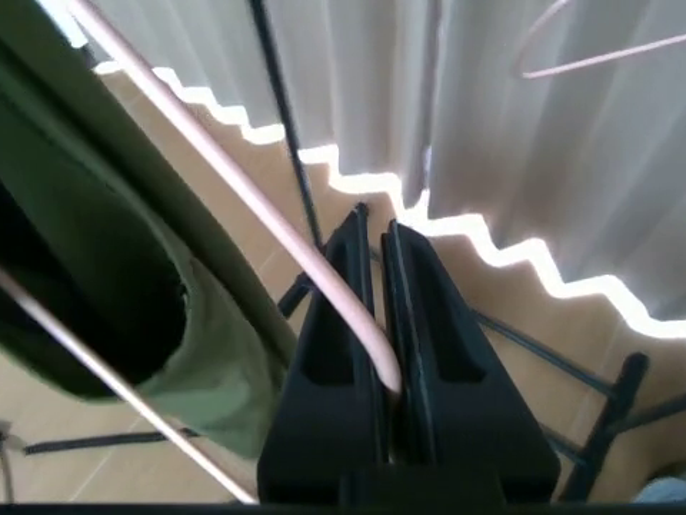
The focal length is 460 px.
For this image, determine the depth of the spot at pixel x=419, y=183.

approx. 1129 millimeters

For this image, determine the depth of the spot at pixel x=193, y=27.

approx. 1030 millimeters

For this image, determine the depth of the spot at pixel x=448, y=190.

approx. 1092 millimeters

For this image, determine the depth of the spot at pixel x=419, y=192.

approx. 1152 millimeters

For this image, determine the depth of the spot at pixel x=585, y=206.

approx. 944 millimeters

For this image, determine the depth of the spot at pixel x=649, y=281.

approx. 1004 millimeters

